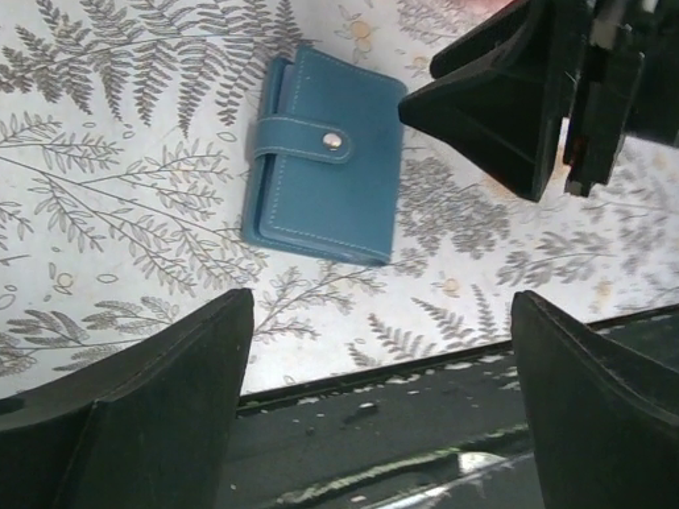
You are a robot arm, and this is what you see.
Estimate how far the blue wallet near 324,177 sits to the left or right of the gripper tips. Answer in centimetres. Left by 3.2 centimetres.
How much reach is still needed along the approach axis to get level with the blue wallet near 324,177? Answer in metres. About 0.124 metres.
